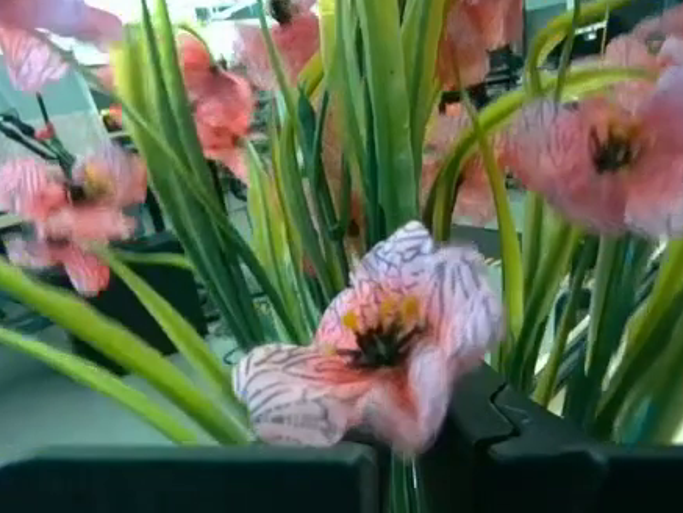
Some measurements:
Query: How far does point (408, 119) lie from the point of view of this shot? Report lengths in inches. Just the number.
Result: 3.9
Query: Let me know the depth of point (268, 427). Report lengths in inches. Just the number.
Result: 2.6
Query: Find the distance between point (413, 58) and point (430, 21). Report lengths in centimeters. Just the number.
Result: 0.8
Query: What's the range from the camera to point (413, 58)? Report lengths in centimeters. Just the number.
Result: 9.7
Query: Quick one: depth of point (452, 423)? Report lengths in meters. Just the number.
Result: 0.066
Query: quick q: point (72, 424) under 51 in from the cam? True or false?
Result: false
